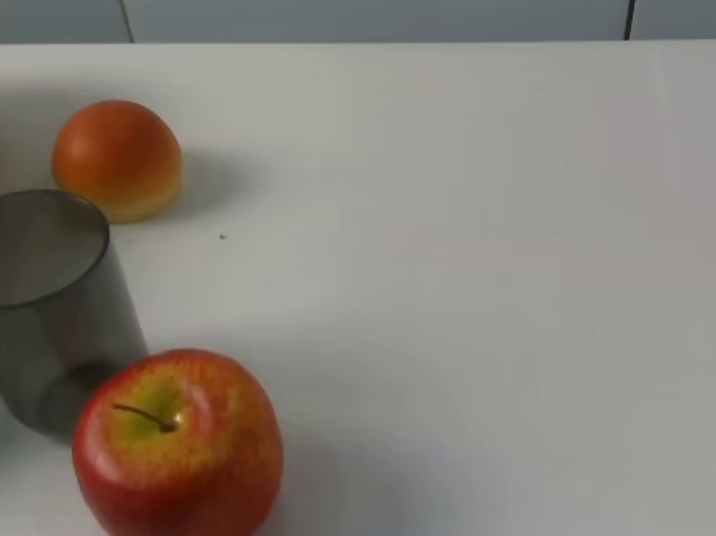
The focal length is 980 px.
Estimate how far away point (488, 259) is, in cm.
51.9
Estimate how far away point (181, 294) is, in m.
0.504
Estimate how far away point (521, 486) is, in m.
0.424
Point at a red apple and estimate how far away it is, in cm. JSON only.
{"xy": [178, 456], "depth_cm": 35.9}
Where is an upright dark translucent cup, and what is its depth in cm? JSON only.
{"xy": [36, 303], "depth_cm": 37.2}
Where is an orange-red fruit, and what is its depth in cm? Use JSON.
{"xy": [116, 158], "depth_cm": 51.6}
